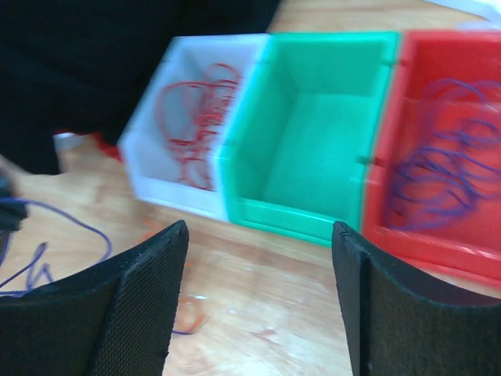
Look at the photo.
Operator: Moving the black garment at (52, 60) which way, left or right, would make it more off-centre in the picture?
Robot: Left
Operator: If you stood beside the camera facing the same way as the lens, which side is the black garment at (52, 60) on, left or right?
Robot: Left
